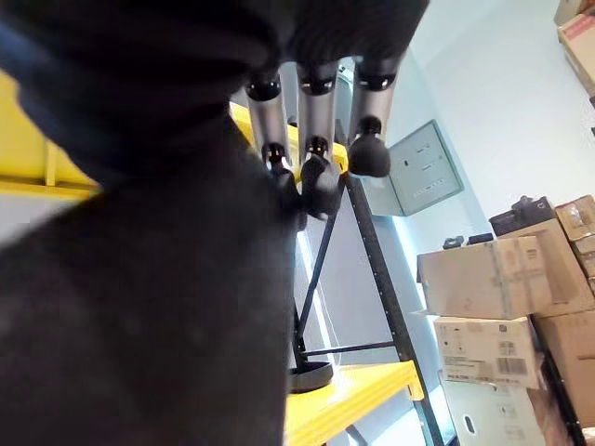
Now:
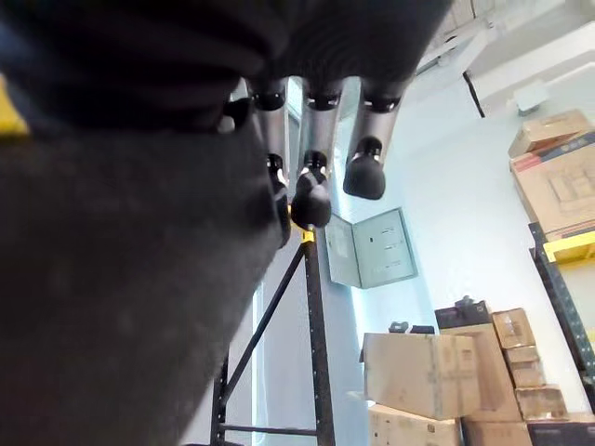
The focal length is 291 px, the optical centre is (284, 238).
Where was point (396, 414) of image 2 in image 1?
[464, 322]
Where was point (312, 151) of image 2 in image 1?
moved
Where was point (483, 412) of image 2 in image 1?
[555, 306]
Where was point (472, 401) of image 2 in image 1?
[543, 297]
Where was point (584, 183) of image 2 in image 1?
out of view
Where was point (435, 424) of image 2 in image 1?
[506, 323]
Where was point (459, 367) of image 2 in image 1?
[525, 267]
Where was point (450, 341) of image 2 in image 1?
[512, 244]
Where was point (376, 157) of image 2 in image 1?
moved
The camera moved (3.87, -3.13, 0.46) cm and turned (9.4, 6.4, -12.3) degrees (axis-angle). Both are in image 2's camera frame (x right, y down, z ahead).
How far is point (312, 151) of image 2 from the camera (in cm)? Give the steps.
Match in image 1: it moved, so can't triangulate
Estimated depth ≈ 12.8 cm
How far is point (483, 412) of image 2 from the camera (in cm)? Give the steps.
Match in image 1: (555, 306)
Lens distortion: small
Corrected for the turn = (555, 306) rotated by (-9.4, -6.4, 12.3) degrees = (491, 403)
Parallax in y = 403 − 412 = -9 px, too small to triangulate
Estimated depth ≈ 116.0 cm
